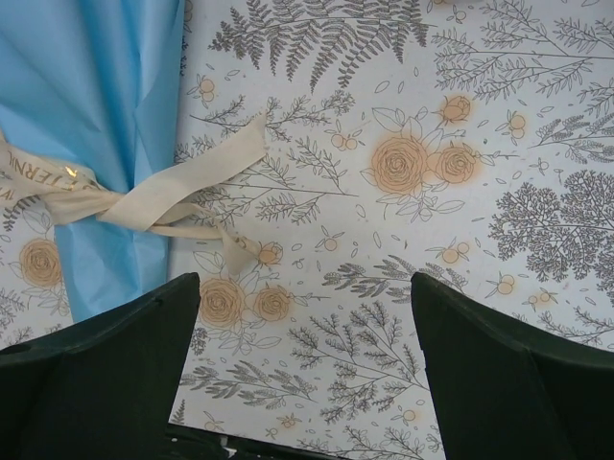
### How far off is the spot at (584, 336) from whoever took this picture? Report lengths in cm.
27.9 cm.

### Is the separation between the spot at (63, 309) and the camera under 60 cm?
Yep.

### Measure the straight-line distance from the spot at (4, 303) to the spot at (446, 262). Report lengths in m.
0.353 m.

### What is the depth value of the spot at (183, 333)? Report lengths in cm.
13.2 cm.

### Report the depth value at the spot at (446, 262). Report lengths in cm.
27.9 cm.

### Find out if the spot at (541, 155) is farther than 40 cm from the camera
Nope.

